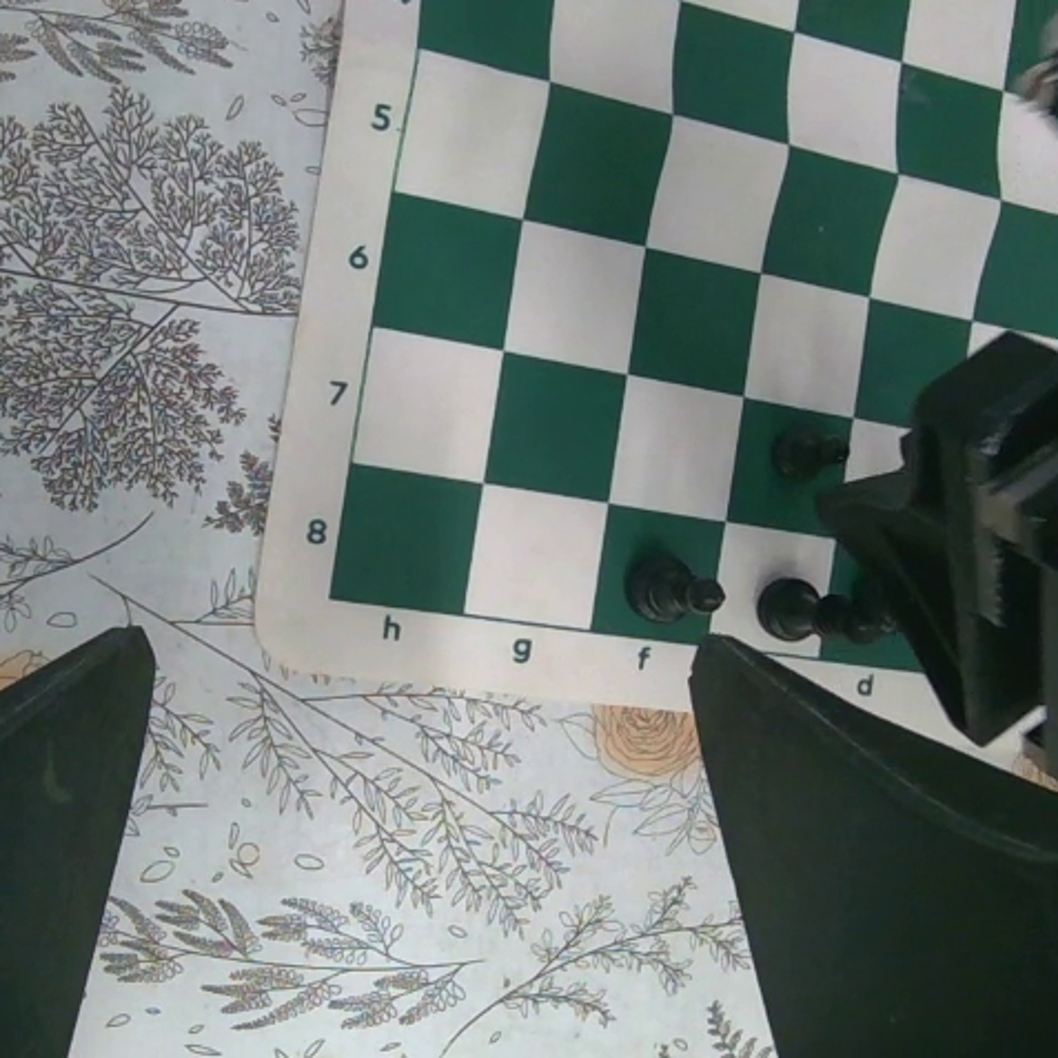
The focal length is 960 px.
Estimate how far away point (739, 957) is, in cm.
28.6
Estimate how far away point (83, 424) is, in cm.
24.3
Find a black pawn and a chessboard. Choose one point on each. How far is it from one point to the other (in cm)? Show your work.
Black pawn: pixel (666, 593), depth ≈ 26.6 cm
Chessboard: pixel (699, 209), depth ≈ 27.5 cm
Difference in the image plane ≈ 11.1 cm
Depth difference = 27.5 - 26.6 = 0.9 cm
Total distance = sqrt(difference in the image plane^2 + depth difference^2) = sqrt(11.1^2 + 0.9^2) = 11.1 cm
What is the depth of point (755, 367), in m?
0.280
